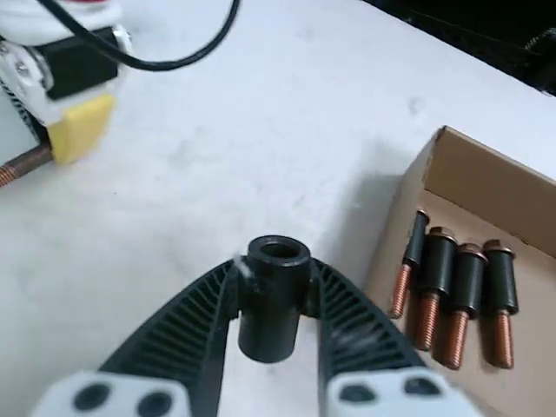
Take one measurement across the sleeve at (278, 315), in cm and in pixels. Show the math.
Physical span: about 4.2 cm
Edge pixels: (271, 236), (282, 359)
Span in the image = sqrt((282 - 271)^2 + (359 - 236)^2) = 123 px
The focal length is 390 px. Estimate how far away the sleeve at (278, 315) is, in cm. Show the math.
Depth = focal length * physical span / span in the image = 390 * 4.2 / 123 = 13.3 cm
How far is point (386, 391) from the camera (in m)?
0.07
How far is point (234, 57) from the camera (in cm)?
30.3
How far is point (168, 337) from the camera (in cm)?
9.3
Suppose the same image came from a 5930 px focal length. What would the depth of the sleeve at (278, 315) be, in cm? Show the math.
Depth = focal length * physical span / span in the image = 5930 * 4.2 / 123 = 202.5 cm
